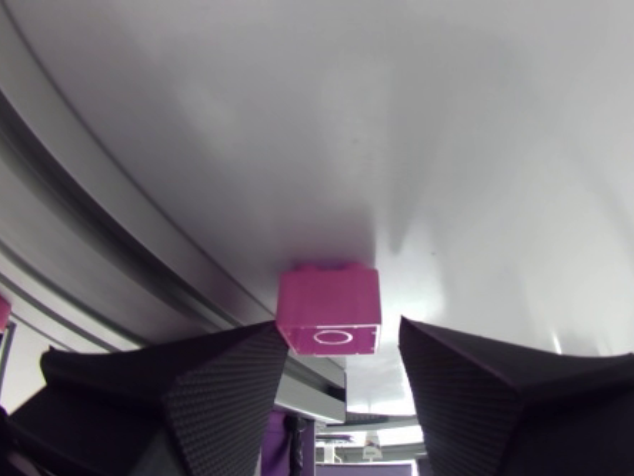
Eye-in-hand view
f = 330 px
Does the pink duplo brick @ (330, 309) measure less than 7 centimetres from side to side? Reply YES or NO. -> YES.
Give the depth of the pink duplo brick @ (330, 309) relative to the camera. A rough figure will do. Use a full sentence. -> The pink duplo brick @ (330, 309) sits 11 centimetres from the camera.
